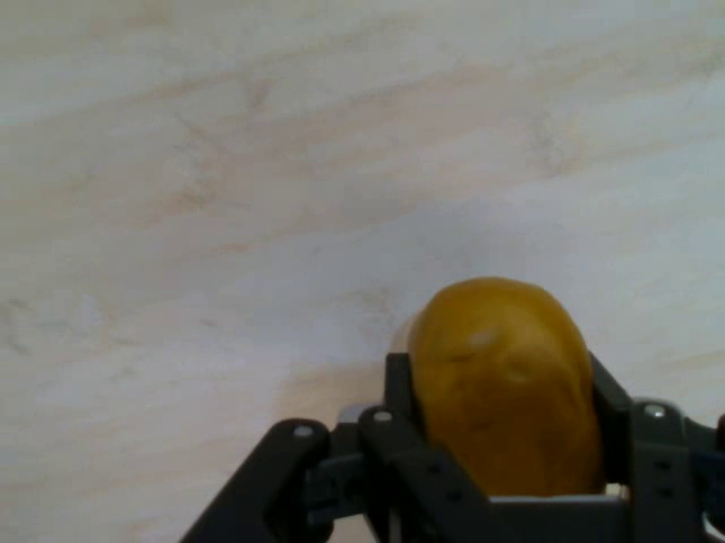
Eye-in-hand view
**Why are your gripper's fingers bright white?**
They aren't white; they're black.

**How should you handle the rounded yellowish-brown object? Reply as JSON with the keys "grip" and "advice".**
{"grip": "gentle", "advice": "Hold it steadily around its sides and avoid squeezing hard, as it may dent or slip."}

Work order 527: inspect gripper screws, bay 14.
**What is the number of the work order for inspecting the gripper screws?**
The work order number is 527.

**Depth to the spot at <186, 302>, please. No need to be exact.**
approx. 0.27 m

**Check the photo: how much farther is the spot at <14, 372> than the potato at <508, 379>? No need to be exact.**
approx. 0.12 m

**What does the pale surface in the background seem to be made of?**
It seems to be made of wood, or something with a wood-grain finish.

**How far does the camera sit from the spot at <116, 508>? No need to be exact.**
approx. 0.26 m

